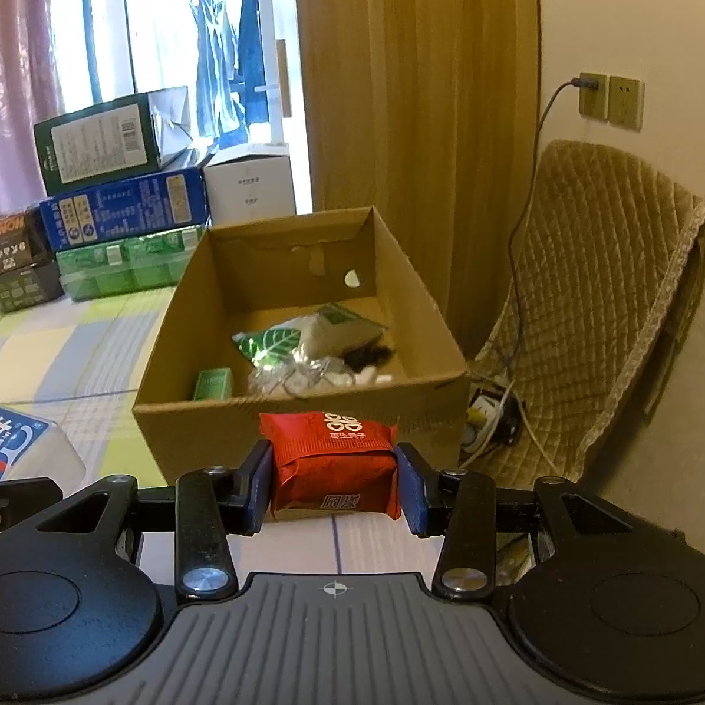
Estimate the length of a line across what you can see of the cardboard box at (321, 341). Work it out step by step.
Real span: about 21.5 cm
Endpoints: (152, 351), (451, 335)
Span in the image = sqrt((451 - 152)^2 + (351 - 335)^2) = 299 px
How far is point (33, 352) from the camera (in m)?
0.55
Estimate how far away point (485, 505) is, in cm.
8.0
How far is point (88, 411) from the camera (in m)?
0.44
